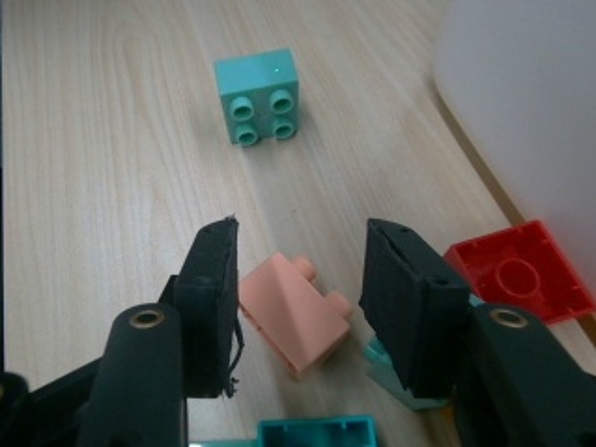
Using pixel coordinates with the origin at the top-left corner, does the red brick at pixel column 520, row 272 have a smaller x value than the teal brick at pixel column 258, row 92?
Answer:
No.
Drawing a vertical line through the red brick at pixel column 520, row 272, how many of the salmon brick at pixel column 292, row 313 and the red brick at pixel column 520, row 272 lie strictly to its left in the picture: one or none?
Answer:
One.
